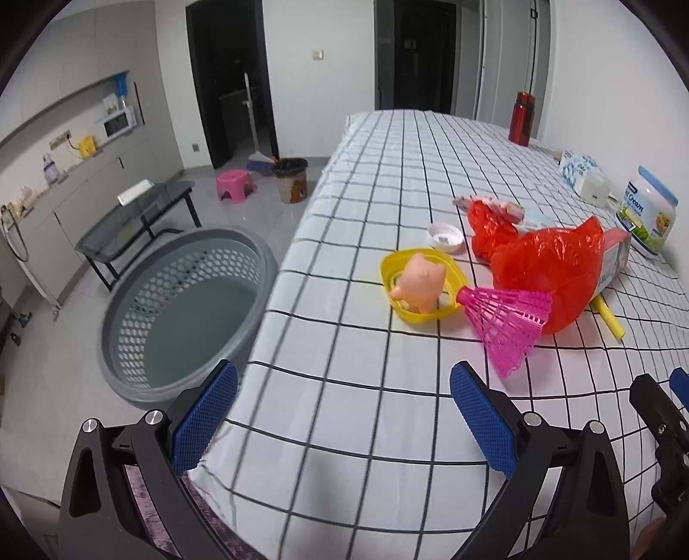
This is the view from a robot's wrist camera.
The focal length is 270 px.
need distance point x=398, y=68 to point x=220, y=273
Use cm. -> 360.7 cm.
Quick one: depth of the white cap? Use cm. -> 27.5 cm.
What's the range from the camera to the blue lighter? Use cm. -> I don't see the blue lighter anywhere in the frame.
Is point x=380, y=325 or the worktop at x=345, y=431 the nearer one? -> The worktop at x=345, y=431.
